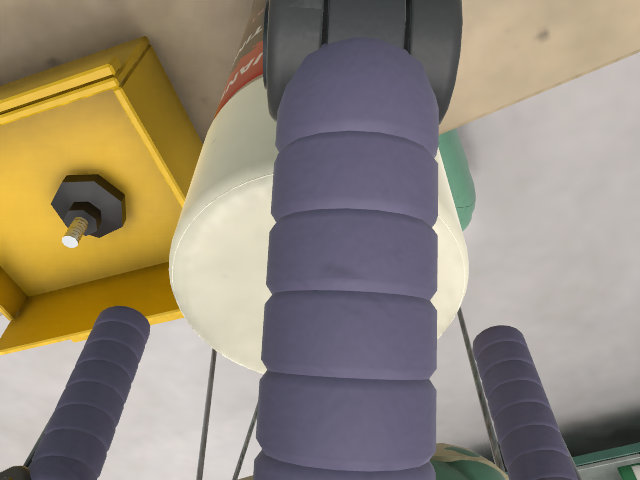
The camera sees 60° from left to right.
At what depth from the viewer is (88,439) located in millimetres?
115

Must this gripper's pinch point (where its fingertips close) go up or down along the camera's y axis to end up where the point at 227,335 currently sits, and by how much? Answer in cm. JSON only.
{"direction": "down", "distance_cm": 2.0}

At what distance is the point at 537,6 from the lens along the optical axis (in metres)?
0.246

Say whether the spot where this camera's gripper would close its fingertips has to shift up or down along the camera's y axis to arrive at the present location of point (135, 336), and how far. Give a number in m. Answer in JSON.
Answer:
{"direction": "down", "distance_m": 0.023}

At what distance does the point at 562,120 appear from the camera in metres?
1.207

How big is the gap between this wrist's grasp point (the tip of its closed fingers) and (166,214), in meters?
0.206

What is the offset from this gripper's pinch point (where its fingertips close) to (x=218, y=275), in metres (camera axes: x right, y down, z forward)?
(-0.021, 0.006, -0.019)

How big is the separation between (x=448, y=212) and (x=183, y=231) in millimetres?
52

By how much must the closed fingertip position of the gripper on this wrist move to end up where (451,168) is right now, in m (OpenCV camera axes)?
(0.253, -0.139, 0.931)

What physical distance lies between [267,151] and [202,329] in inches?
1.75

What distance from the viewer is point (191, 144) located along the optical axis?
0.276m

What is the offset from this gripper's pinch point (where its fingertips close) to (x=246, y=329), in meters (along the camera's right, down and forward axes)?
(-0.016, 0.018, -0.009)

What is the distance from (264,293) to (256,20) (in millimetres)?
110

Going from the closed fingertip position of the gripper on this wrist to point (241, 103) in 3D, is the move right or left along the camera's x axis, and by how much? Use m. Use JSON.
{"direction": "left", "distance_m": 0.018}

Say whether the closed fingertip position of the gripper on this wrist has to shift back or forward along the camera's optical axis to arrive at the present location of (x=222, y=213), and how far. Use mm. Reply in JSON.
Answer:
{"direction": "back", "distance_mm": 28}

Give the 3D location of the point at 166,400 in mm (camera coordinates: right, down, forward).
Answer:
(-521, 545, 1874)

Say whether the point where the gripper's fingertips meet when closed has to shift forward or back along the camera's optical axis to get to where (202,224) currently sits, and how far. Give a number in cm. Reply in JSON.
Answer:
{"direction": "back", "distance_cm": 2.6}

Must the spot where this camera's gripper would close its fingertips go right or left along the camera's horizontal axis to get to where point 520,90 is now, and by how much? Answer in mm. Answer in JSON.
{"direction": "right", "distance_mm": 99}

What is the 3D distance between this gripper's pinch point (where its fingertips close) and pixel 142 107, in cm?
14.0

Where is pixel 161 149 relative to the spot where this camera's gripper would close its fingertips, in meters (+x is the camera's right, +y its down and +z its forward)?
(-0.070, -0.041, 0.111)
